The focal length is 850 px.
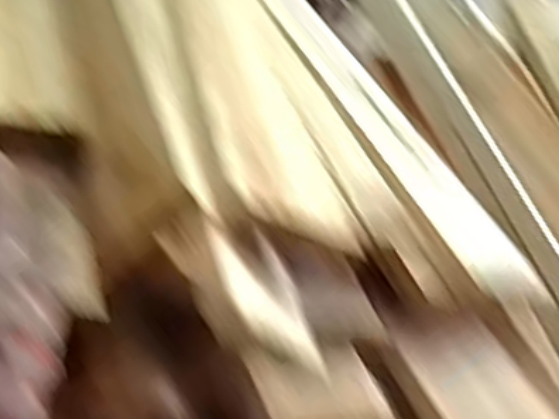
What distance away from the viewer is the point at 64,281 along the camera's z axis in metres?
0.315

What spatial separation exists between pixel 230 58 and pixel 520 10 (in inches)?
16.71

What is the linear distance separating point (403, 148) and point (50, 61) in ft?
0.757

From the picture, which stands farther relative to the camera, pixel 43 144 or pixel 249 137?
pixel 249 137

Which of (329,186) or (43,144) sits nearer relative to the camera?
(43,144)

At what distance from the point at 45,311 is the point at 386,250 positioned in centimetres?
20.2

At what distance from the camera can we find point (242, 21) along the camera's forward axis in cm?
56.1

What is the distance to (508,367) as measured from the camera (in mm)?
459

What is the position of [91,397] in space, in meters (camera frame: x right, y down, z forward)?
(-0.083, 0.083, 0.368)

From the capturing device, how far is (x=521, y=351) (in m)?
0.470

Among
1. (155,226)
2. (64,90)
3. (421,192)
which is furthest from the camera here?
(421,192)

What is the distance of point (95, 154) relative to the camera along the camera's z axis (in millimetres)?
389

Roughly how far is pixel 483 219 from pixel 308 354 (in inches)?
7.92

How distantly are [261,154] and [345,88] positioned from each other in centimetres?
17.0

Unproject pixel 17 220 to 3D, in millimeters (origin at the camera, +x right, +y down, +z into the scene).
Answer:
(-99, 5, 311)

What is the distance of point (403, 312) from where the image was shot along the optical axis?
452mm

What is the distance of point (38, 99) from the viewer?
393mm

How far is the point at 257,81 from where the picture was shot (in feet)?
1.616

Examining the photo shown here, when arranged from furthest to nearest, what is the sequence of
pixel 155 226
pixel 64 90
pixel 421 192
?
1. pixel 421 192
2. pixel 64 90
3. pixel 155 226

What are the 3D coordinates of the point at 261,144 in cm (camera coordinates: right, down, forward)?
(-1.0, -3.3, 43.1)

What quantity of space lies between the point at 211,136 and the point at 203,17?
0.521ft

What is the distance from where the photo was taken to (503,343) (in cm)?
46.9
